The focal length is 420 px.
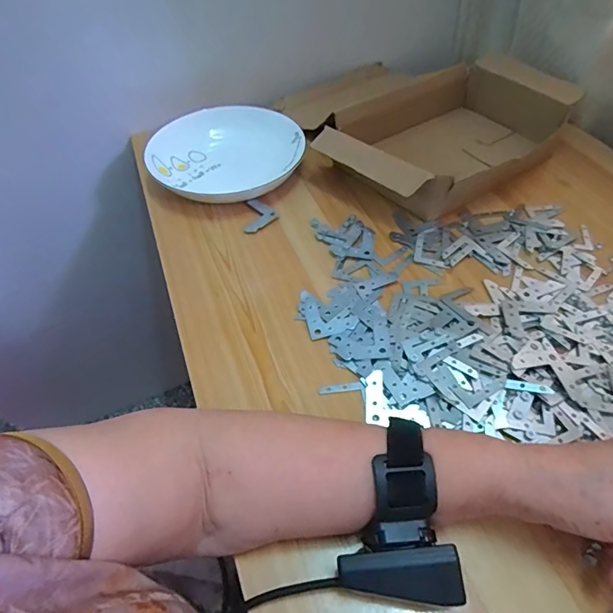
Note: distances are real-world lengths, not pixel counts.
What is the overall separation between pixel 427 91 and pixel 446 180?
0.861 ft

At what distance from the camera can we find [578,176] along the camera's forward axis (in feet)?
1.797

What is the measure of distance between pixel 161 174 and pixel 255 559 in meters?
0.478

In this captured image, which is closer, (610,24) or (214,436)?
(214,436)

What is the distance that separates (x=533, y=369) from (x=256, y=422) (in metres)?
0.234

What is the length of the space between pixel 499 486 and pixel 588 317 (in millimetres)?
236

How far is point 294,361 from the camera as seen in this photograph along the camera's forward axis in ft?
1.252

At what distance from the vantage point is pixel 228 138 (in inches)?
23.74

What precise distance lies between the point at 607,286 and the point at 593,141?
0.289 m

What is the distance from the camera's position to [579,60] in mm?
609

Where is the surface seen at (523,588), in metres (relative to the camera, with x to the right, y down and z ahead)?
(0.136, 0.177, 0.266)

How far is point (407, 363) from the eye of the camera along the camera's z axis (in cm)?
36.2

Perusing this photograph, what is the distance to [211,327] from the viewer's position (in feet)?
1.391

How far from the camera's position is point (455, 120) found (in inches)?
26.14

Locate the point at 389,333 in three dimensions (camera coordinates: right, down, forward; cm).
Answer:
(7.5, 2.4, 38.3)

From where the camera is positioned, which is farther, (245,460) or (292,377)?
(292,377)

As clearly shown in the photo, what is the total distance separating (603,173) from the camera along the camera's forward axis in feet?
1.813

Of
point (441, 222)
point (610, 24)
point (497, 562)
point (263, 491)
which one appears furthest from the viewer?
point (610, 24)

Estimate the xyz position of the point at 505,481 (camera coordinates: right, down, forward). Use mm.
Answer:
(113, 99, 240)

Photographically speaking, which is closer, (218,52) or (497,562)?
(497,562)

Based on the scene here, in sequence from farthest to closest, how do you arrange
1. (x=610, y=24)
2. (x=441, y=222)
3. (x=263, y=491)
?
(x=610, y=24)
(x=441, y=222)
(x=263, y=491)

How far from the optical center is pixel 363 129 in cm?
61.2

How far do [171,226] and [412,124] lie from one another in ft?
1.310
